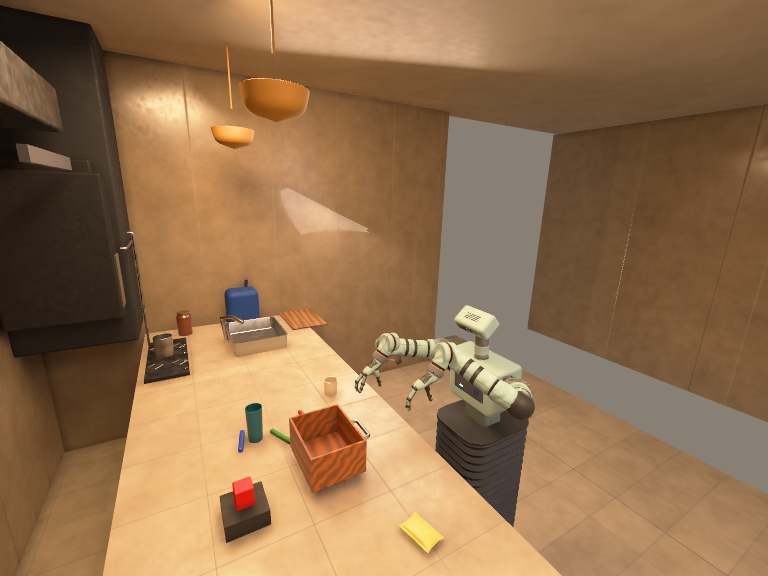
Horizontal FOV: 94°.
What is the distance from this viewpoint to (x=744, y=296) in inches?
134.52

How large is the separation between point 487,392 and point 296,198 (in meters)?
2.571

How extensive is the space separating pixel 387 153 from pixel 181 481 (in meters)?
3.094

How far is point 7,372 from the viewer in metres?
2.035

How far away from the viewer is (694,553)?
2.084 m

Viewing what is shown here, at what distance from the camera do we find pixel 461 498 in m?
1.319

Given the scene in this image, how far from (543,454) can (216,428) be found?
2.478 m

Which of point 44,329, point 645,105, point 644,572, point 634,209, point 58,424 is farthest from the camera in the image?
point 634,209

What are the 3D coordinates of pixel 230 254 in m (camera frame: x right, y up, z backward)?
(-1.296, 0.283, -3.009)

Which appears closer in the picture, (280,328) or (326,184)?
(280,328)

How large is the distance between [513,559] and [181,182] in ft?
9.889

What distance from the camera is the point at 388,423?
1742mm

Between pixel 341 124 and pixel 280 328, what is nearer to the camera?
pixel 280 328

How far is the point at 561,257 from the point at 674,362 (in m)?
1.792

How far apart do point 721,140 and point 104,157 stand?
514.0 cm

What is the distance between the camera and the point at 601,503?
7.913 ft

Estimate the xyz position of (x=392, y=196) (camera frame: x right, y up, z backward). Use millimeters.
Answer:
(87, 939, -3656)

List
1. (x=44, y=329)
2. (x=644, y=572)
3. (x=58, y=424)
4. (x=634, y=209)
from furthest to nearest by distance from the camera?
1. (x=634, y=209)
2. (x=58, y=424)
3. (x=44, y=329)
4. (x=644, y=572)

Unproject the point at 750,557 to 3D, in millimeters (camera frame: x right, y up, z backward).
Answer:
(2128, -1565, -2070)

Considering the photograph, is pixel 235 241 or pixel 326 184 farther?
pixel 326 184

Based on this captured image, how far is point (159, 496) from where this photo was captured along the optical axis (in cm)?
129.2

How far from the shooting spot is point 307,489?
134.1cm

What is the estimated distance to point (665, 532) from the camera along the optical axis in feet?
7.258
